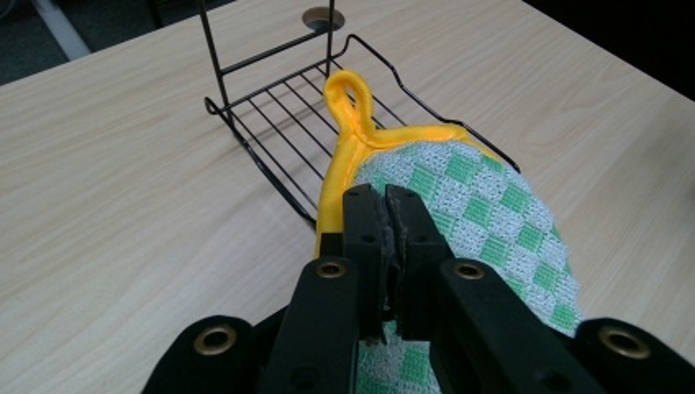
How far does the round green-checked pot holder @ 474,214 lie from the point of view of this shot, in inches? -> It's about 5.3 inches away.
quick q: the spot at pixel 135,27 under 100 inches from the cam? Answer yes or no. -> Yes.
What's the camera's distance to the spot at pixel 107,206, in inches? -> Roughly 10.4 inches from the viewpoint.
